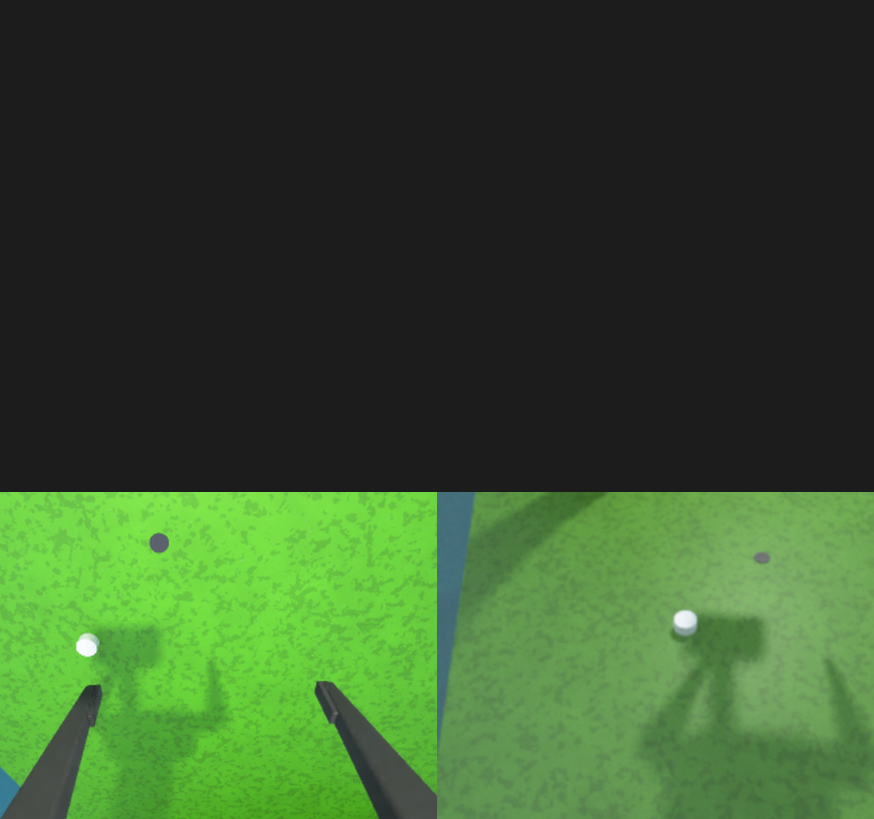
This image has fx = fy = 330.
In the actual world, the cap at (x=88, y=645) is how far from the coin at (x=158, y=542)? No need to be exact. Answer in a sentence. I get 7 in.
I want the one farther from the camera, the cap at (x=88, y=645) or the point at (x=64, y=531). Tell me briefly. Farther: the cap at (x=88, y=645)
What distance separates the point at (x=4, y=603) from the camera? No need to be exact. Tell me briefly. Close to 16 in.
